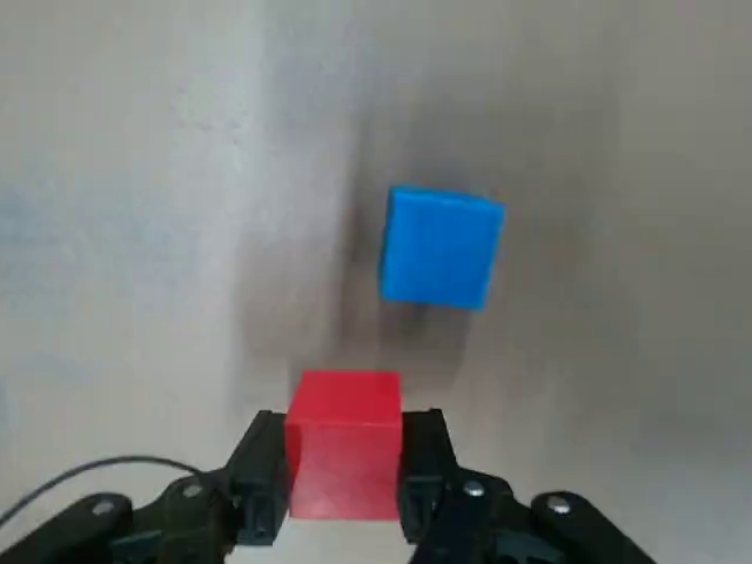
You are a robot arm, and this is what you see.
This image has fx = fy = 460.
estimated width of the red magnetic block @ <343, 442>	0.03 m.
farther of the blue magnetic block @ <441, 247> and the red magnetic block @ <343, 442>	The blue magnetic block.
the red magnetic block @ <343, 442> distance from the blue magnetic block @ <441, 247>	0.07 m.
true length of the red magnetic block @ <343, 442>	0.04 m.
